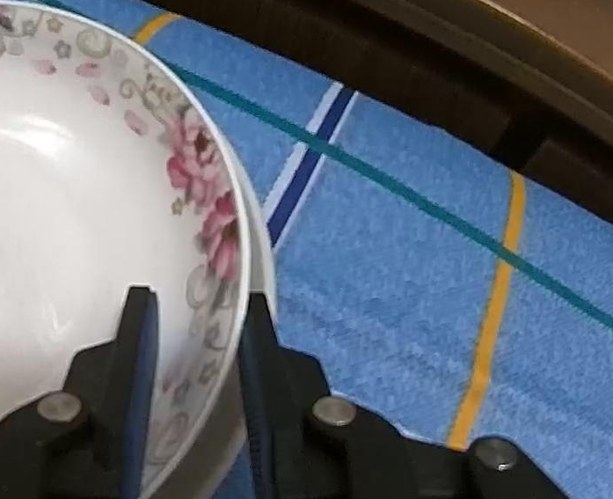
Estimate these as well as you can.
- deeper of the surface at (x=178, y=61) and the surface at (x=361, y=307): The surface at (x=178, y=61).
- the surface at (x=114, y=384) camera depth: 8.3 cm.
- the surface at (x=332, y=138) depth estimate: 18.6 cm.
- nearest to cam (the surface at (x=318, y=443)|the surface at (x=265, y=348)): The surface at (x=318, y=443).
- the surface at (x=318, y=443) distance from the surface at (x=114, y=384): 3.4 cm.
